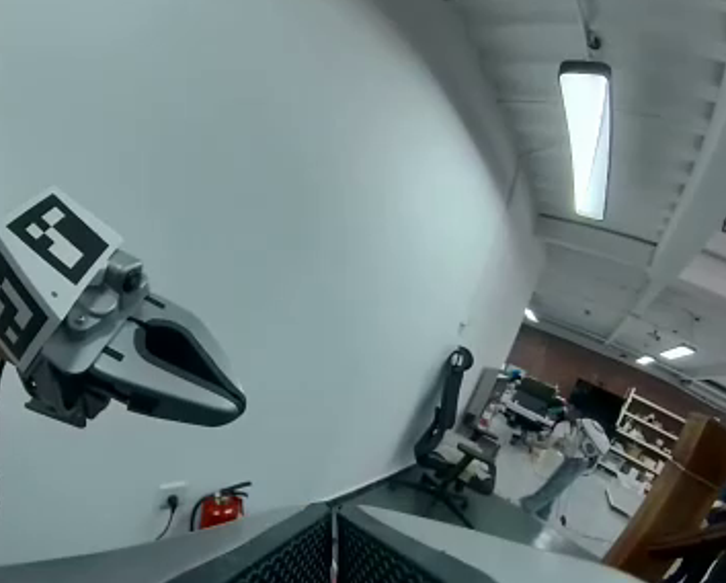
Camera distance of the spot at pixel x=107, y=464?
23.1 inches
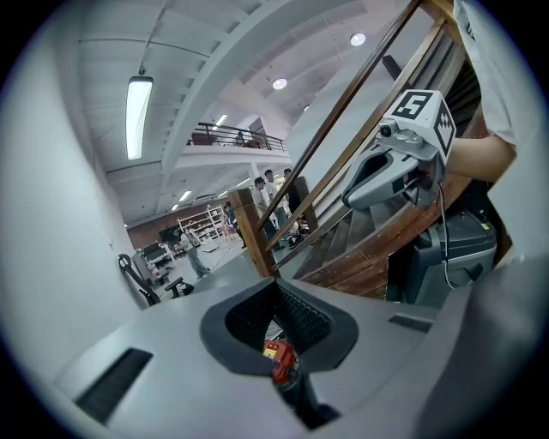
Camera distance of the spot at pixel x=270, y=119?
217.3 inches
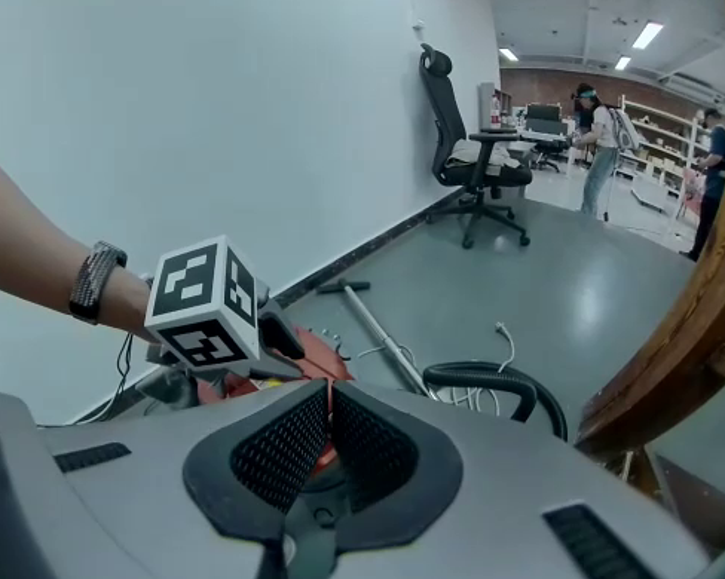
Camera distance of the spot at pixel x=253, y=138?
24.3 inches
